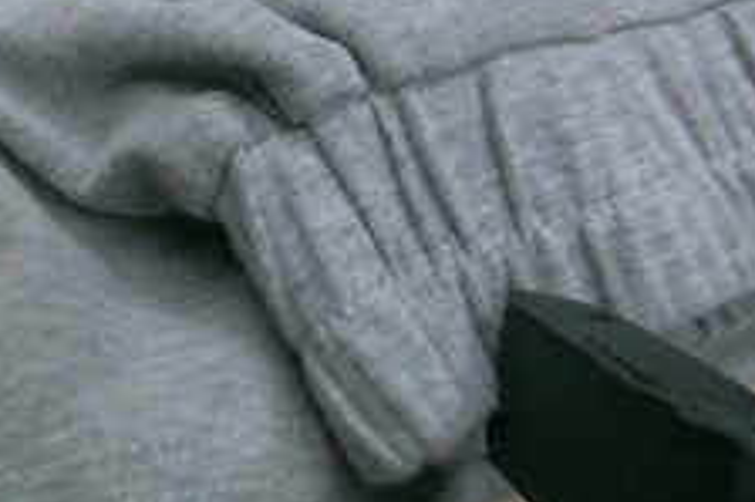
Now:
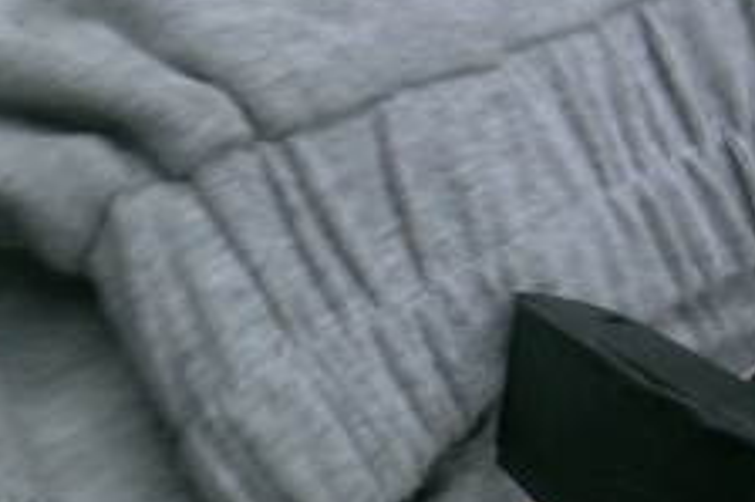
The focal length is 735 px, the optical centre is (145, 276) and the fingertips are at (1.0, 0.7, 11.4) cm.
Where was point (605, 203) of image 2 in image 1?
[709, 172]
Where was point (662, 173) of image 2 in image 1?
out of view
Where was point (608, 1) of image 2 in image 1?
[693, 0]
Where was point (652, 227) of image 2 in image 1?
out of view
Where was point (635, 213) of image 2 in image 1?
[738, 185]
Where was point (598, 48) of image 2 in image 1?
[686, 39]
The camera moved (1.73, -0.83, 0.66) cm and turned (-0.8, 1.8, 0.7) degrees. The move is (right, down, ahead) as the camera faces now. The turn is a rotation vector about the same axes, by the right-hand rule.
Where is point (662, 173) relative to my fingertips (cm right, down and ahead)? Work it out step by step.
Match in image 1: out of view, so can't triangulate
Depth ≈ 10.6 cm
Right of the camera = (x - centre x) · depth / focal length = (662 - 145) · 10.6 / 735 = 7.5 cm
Down from the camera = (y - centre y) · depth / focal length = (173 - 276) · 10.6 / 735 = -1.5 cm
Offset = (right, down, depth) - fingertips = (7.5, -1.5, 10.6) - (1.0, 0.7, 11.4) = (6.5, -2.2, -0.8) cm
Would the fingertips close on that exact spot? no
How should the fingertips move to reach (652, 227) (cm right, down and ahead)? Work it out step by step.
Match in image 1: out of view, so can't triangulate
Depth ≈ 10.2 cm
Right of the camera = (x - centre x) · depth / focal length = (652 - 145) · 10.2 / 735 = 7.0 cm
Down from the camera = (y - centre y) · depth / focal length = (227 - 276) · 10.2 / 735 = -0.7 cm
Offset = (right, down, depth) - fingertips = (7.0, -0.7, 10.2) - (1.0, 0.7, 11.4) = (6.0, -1.4, -1.2) cm
Would the fingertips close on that exact spot? no
